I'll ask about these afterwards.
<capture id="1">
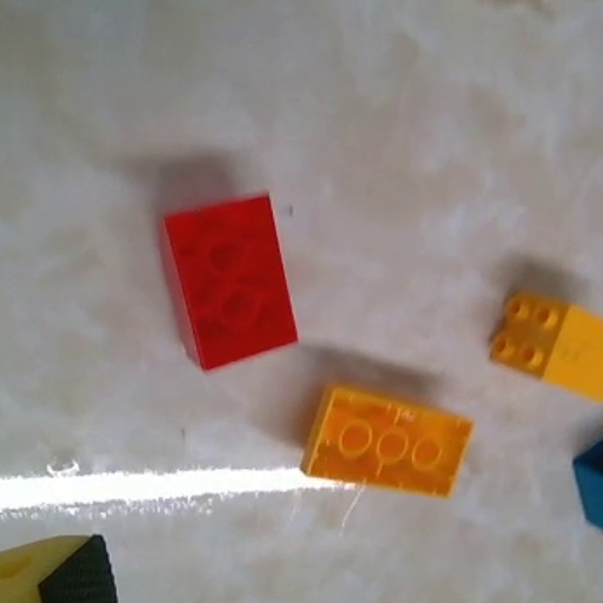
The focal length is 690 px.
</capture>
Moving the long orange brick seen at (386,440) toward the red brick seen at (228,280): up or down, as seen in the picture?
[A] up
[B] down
[A]
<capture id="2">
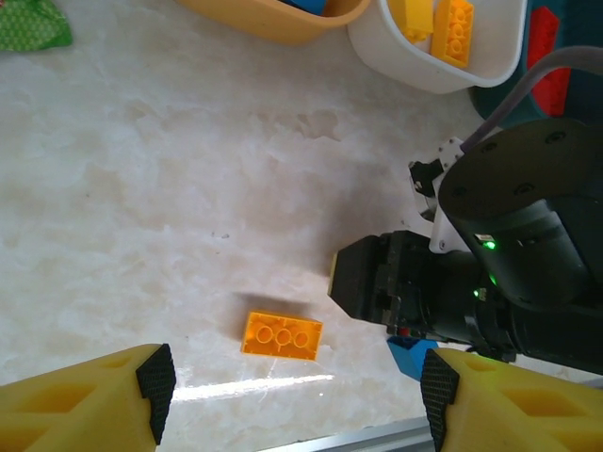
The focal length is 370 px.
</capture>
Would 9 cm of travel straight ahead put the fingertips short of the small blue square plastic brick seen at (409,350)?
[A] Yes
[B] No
[A]
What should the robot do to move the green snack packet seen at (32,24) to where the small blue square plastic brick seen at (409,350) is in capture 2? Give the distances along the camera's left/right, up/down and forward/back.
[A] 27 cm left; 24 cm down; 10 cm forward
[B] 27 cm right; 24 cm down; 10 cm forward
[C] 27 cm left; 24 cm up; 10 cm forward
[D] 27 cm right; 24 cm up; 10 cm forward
[B]
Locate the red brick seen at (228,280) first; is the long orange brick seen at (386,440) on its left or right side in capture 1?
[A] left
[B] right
[B]
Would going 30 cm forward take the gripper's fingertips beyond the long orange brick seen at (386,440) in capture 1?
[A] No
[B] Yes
[B]
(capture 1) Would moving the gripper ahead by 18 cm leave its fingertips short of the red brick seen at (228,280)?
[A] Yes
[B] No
[B]
